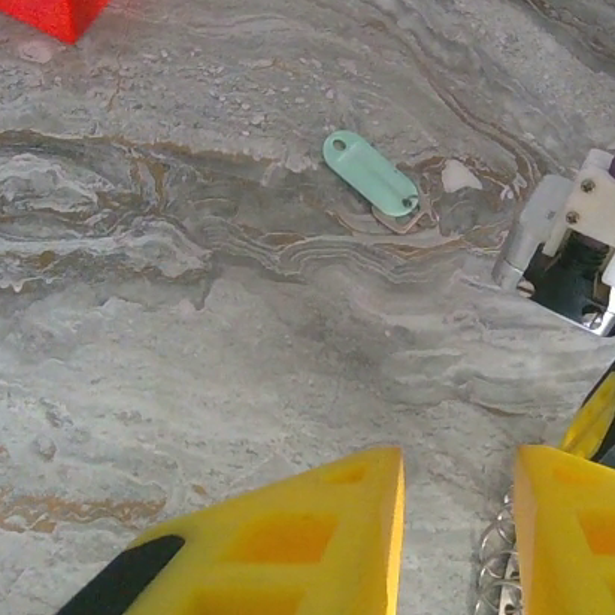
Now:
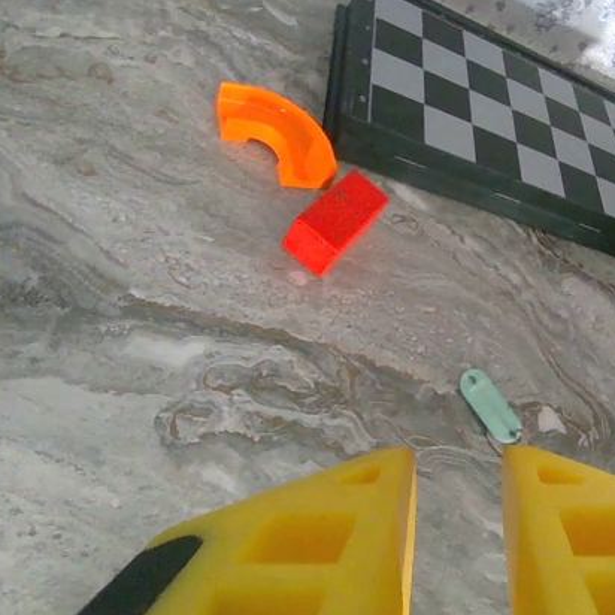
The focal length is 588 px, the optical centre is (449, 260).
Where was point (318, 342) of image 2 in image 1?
[92, 138]
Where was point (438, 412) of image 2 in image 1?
[297, 197]
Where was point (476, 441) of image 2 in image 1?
[359, 222]
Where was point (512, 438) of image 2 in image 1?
[407, 208]
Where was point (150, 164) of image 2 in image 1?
out of view
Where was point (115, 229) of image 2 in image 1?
out of view
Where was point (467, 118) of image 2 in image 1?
out of view
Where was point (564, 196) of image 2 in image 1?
out of view
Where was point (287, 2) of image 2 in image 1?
out of view
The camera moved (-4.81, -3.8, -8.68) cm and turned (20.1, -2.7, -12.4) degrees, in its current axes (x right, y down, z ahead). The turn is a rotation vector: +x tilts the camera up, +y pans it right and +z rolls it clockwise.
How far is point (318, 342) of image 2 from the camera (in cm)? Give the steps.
Same point in image 1: (92, 138)
Lens distortion: small
With the camera's turn undone = (92, 138) rotated by (-20.1, 2.7, 12.4) degrees = (150, 278)
Parallax in x = 150 - 318 = -168 px
Pixels from centre = 150 - 449 = -299 px
Depth = (focal length * move right - pixels from centre * move ahead) / parallax = (588 * (-4.81) - (-299) * (-8.68)) / (-168) = (-2828.28 - 2595.32) / (-168) = -5423.6 / (-168) = 32.3 cm
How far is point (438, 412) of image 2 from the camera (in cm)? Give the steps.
Same point in image 1: (297, 197)
Lens distortion: small
With the camera's turn undone = (297, 197) rotated by (-20.1, 2.7, 12.4) degrees = (319, 375)
Parallax in x = 319 - 438 = -119 px
Pixels from centre = 319 - 449 = -130 px
Depth = (focal length * move right - pixels from centre * move ahead) / parallax = (588 * (-4.81) - (-130) * (-8.68)) / (-119) = (-2828.28 - 1128.4) / (-119) = -3956.68 / (-119) = 33.2 cm
